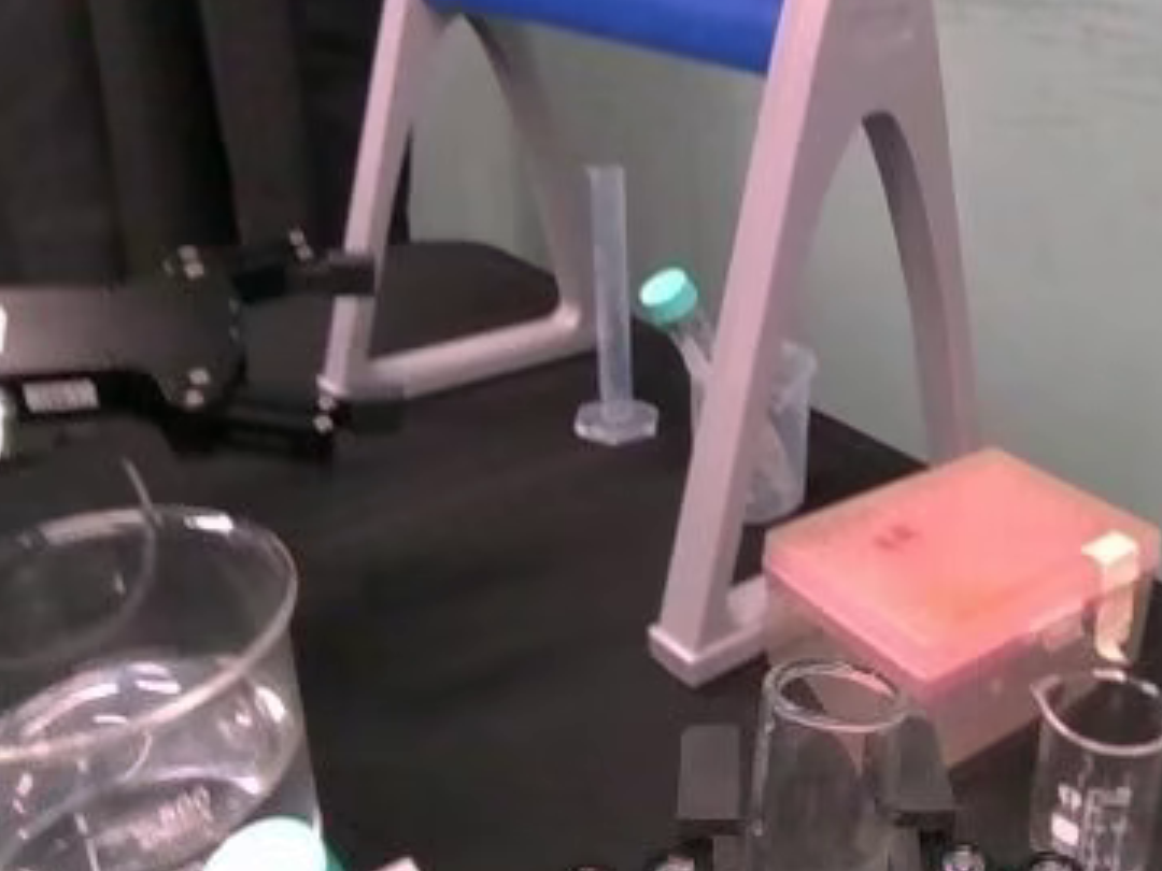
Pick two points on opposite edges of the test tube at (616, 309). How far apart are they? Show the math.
Physical span ~ 13.6 cm
Opposite edges: (616, 166), (616, 443)
Apparent span = 443 - 166 = 277 px
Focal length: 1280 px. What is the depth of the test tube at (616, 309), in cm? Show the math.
Distance from the camera = focal length * physical span / apparent span = 1280 * 13.6 / 277 = 62.8 cm
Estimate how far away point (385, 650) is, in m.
0.47
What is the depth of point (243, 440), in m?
0.43
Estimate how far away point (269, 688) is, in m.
0.28
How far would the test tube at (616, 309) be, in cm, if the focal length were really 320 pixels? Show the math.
Distance from the camera = focal length * physical span / apparent span = 320 * 13.6 / 277 = 15.7 cm
